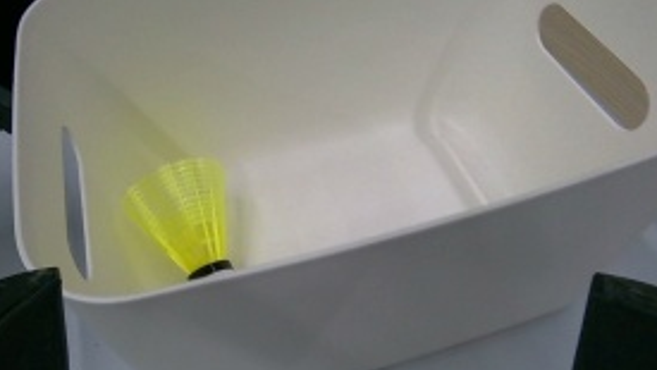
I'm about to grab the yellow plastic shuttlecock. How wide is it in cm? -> About 4.9 cm
